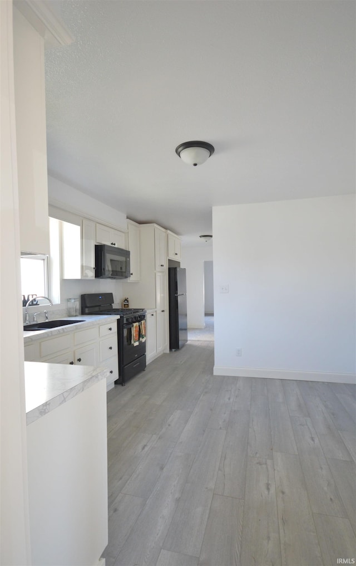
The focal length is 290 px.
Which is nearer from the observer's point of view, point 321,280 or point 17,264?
point 17,264

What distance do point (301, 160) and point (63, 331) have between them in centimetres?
262

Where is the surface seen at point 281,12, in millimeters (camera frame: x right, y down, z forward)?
(408, -1067, 1142)

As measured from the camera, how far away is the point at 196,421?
2.69 meters

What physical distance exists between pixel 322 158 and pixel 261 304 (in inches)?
77.7

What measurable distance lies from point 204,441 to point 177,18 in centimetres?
265

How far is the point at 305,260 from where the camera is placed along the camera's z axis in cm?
379

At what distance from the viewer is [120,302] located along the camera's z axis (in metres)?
4.80

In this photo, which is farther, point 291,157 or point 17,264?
point 291,157

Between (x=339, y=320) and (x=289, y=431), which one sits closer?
(x=289, y=431)

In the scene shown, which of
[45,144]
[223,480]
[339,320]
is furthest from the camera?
[339,320]

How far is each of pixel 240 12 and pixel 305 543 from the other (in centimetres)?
240

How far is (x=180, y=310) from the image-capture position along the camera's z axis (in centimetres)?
559

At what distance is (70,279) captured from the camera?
11.6 ft

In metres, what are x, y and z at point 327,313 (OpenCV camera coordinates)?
(1.93, 0.40, 3.73)

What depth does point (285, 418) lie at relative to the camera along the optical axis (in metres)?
2.75

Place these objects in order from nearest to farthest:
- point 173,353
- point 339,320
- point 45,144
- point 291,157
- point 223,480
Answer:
point 45,144 < point 223,480 < point 291,157 < point 339,320 < point 173,353

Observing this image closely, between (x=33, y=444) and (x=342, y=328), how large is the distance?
148 inches

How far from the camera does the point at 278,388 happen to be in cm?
355

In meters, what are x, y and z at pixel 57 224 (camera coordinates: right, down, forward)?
(-1.40, -0.68, 3.36)

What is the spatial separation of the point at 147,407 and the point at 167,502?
52.1 inches

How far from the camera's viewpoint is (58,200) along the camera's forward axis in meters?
2.88

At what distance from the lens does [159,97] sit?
65.0 inches
